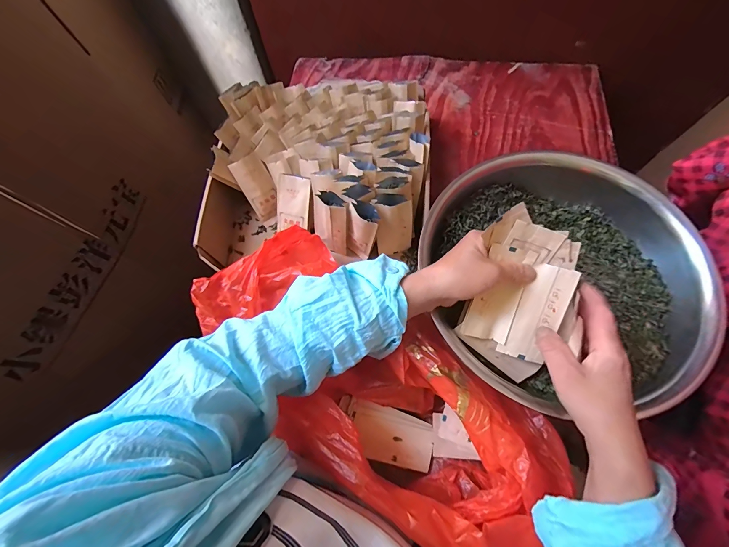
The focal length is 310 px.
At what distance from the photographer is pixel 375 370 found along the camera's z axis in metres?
0.419

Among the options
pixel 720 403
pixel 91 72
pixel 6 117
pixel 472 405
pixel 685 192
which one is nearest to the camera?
pixel 472 405

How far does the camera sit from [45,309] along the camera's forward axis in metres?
0.560

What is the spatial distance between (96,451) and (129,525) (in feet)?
0.178

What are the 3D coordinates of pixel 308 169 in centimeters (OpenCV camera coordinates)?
(-8.1, -15.2, 45.8)

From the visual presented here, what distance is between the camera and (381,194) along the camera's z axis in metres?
0.425

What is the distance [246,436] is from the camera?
29.6cm

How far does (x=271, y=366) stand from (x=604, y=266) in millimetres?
454

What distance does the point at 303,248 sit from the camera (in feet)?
1.432

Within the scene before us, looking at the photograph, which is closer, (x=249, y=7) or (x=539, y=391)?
(x=539, y=391)

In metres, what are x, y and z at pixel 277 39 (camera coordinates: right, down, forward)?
(-0.189, -0.506, 0.680)

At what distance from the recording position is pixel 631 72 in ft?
1.963

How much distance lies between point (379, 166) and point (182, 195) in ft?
1.837

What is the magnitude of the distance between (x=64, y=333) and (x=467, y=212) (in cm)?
77.1

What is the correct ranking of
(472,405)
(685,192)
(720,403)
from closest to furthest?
(472,405) < (720,403) < (685,192)

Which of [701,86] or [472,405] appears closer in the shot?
[472,405]

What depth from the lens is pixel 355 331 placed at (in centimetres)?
31.6

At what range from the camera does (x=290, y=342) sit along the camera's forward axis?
12.29 inches

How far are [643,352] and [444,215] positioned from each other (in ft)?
0.928

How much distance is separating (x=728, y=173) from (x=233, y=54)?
2.992ft

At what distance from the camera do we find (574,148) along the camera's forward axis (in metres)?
0.551

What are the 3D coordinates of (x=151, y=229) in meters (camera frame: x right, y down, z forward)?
(-0.482, -0.098, 0.709)

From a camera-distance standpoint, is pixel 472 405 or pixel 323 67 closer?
pixel 472 405
